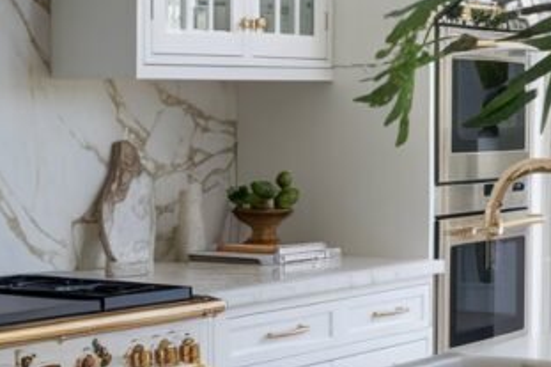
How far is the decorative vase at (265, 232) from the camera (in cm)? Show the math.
Opposite edges: (233, 215), (290, 216)
True size ≈ 16.8 cm
Size in pixels = √((290 - 233)² + (216 - 215)²) = 57 px
Focal length ≈ 1770 px
Distance = focal length · true size / size in pixels = 1770 · 16.8 / 57 = 521.7 cm
